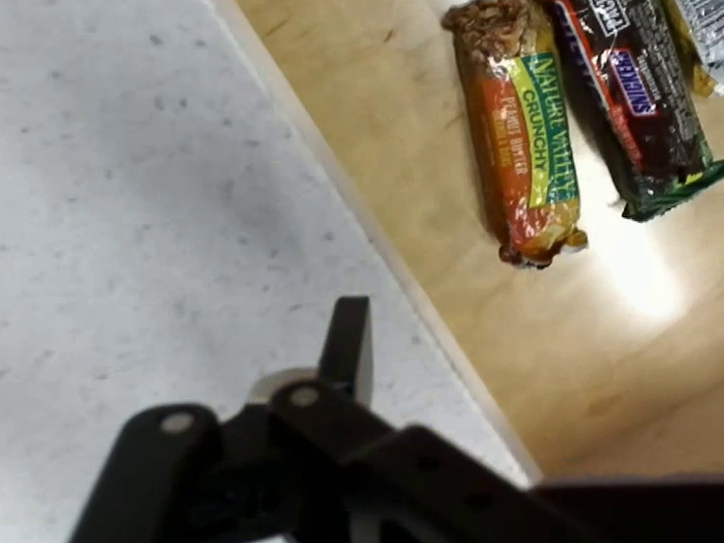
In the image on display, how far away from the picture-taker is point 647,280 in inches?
13.91

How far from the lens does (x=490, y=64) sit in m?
0.306

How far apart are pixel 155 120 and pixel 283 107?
3.3cm

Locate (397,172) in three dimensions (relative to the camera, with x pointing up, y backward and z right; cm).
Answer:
(4.8, -34.5, 1.7)

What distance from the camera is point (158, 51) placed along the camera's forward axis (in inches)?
7.30

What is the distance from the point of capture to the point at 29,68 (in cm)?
18.8

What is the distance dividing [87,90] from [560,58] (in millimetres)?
210

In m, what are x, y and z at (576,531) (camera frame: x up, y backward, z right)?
(-0.027, -0.076, 0.023)

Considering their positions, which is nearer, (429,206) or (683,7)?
(683,7)

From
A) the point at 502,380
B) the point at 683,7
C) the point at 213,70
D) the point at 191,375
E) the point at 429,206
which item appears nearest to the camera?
the point at 213,70

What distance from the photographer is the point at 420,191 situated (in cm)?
34.6

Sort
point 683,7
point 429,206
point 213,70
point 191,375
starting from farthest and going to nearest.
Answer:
point 429,206
point 683,7
point 191,375
point 213,70

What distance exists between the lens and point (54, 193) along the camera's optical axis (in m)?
0.197

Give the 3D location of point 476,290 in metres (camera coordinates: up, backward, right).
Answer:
(-0.010, -0.359, 0.058)

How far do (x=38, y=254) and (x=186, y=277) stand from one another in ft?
0.129

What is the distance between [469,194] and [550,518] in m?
0.277

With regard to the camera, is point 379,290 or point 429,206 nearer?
point 379,290

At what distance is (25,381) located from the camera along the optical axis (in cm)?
21.3

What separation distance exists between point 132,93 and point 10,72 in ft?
0.099

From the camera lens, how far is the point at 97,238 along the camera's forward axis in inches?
7.88

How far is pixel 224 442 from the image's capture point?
11.3 cm
